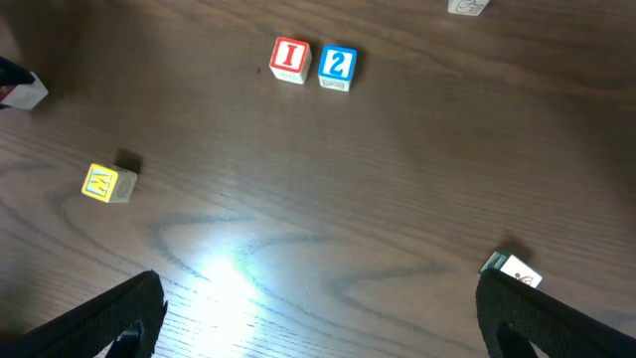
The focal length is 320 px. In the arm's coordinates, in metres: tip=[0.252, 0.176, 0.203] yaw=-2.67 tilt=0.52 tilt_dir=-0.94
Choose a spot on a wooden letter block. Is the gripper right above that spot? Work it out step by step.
Wooden letter block: at (336, 68)
Where the gripper would land: (336, 233)
Offset right in the image ≈ 0.001 m
Offset up in the image ≈ 0.149 m
Image right, in the arm's axes = (cos(yaw), sin(yaw)) = (cos(-2.67), sin(-2.67)) = (-0.891, -0.454)
Image up, in the arm's axes = (-sin(yaw), cos(yaw)) = (0.454, -0.891)
Move = offset right · image right + offset up · image up = 0.001 · (-0.891, -0.454) + 0.149 · (0.454, -0.891) = (0.067, -0.133) m
New position = tip + move = (0.252, 0.176) + (0.067, -0.133) = (0.319, 0.043) m
Length of the move = √(0.067² + (-0.133)²) = 0.149 m
Lined up (within 0.02 m)? 0.149 ≥ 0.02, so no
